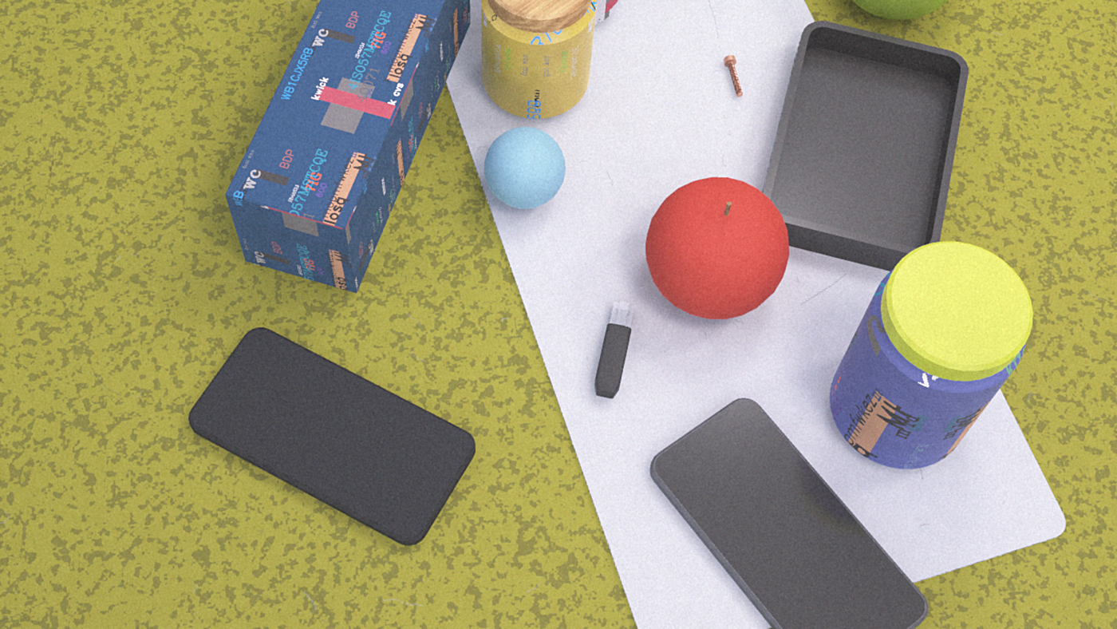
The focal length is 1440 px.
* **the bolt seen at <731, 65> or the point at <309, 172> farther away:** the bolt seen at <731, 65>
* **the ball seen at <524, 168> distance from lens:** 0.79m
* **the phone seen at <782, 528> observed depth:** 0.74m
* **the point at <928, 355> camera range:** 0.66m
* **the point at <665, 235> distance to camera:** 0.76m
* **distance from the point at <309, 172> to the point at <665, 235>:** 0.19m
